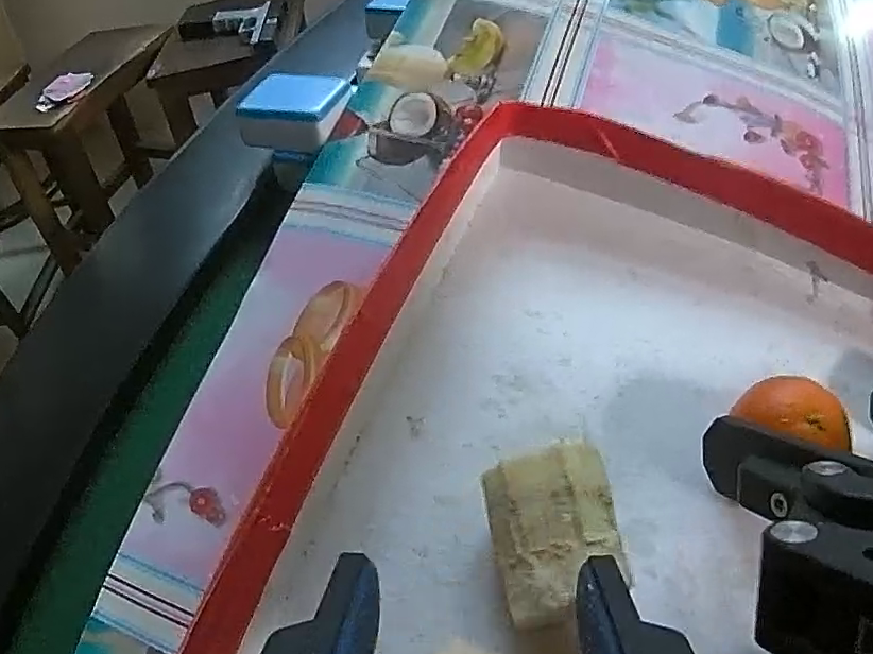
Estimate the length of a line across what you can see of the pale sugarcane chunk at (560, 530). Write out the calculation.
Actual size ≈ 2.6 cm
Edges: (493, 547), (615, 518)
Size in pixels = sqrt((615 - 493)^2 + (547 - 518)^2) = 125 px
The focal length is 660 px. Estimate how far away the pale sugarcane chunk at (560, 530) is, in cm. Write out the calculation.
Depth = focal length * actual size / size in pixels = 660 * 2.6 / 125 = 13.7 cm
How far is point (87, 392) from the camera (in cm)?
19.0
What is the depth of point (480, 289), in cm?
19.7
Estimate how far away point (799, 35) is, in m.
0.270
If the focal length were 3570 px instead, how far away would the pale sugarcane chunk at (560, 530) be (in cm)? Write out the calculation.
Depth = focal length * actual size / size in pixels = 3570 * 2.6 / 125 = 74.3 cm
